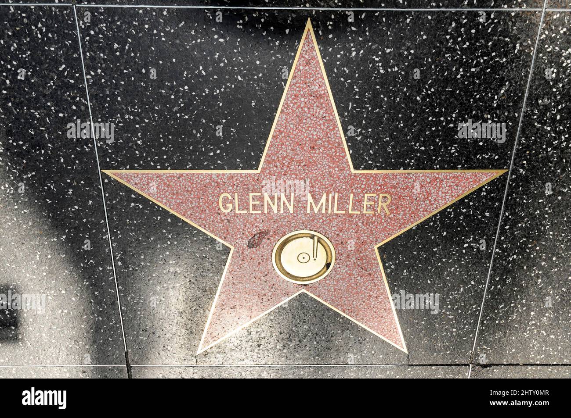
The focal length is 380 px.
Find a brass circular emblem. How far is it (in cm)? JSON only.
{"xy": [303, 256], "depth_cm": 88.2}
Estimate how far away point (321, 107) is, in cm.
82.4
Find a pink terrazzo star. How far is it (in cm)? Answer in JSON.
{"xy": [319, 172], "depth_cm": 85.2}
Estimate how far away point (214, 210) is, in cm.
86.4
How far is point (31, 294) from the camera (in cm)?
90.6
